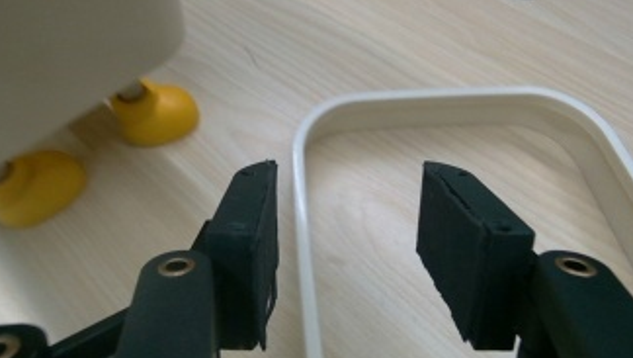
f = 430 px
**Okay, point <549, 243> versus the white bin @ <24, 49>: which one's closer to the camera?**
That's the white bin @ <24, 49>.

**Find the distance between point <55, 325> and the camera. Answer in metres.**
0.189 metres or so.

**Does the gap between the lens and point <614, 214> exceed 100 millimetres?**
yes

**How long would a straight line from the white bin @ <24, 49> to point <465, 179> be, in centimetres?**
I get 13.9 centimetres.

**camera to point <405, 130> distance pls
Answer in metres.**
That's 0.259 metres.

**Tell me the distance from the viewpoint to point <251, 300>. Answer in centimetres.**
Looks like 7.4 centimetres.

